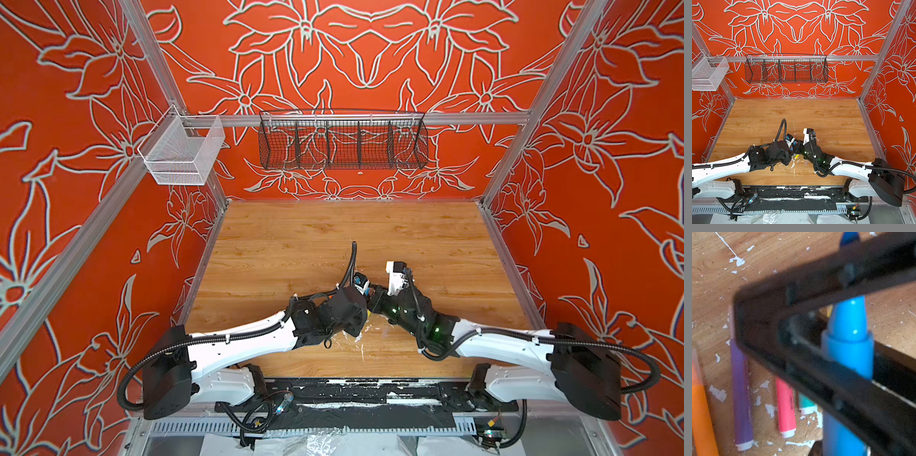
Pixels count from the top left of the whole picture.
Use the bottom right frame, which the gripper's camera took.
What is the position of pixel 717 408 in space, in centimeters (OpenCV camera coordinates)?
(-8.1, 5.8, 23.1)

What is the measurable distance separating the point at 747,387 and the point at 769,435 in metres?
0.048

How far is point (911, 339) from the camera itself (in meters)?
0.231

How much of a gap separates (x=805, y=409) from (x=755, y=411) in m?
0.051

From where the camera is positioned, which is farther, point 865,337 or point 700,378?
point 700,378

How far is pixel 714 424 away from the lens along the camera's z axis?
0.228m

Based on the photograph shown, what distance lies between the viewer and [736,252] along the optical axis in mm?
267

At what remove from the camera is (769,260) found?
0.263 m

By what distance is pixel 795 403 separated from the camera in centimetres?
22.5

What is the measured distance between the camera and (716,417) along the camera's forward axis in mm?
229

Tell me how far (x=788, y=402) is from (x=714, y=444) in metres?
0.072

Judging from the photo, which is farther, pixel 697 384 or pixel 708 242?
pixel 708 242

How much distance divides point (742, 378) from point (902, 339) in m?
0.177

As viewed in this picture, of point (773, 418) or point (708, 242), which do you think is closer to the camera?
point (773, 418)

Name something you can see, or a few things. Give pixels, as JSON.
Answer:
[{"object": "blue pen", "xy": [848, 351]}]

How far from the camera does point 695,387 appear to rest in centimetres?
22.5

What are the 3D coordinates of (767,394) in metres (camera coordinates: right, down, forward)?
(-0.035, 0.047, 0.231)

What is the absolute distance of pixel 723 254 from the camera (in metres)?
0.267
